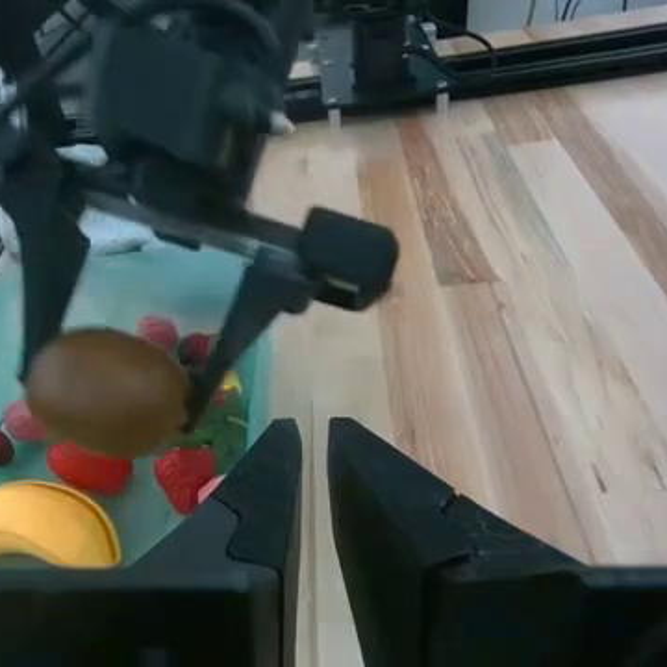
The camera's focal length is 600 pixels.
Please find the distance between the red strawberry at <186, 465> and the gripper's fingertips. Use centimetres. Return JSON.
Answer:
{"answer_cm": 17.0}
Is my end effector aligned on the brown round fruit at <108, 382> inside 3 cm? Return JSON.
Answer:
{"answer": false}
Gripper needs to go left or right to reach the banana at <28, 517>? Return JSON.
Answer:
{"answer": "left"}
